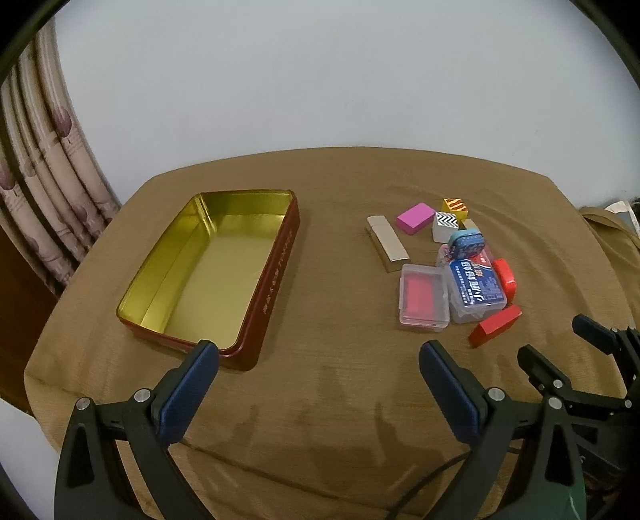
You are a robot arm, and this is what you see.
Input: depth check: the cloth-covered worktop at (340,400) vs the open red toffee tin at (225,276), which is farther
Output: The open red toffee tin is the more distant one.
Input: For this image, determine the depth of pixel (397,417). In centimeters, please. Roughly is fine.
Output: About 17 centimeters.
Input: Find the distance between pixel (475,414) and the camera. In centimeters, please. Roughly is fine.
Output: That's 5 centimeters.
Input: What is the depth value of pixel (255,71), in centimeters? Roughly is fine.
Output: Roughly 41 centimeters.
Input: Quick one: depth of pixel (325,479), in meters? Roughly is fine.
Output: 0.14 meters or so.
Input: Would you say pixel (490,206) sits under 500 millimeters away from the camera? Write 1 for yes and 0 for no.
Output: 1
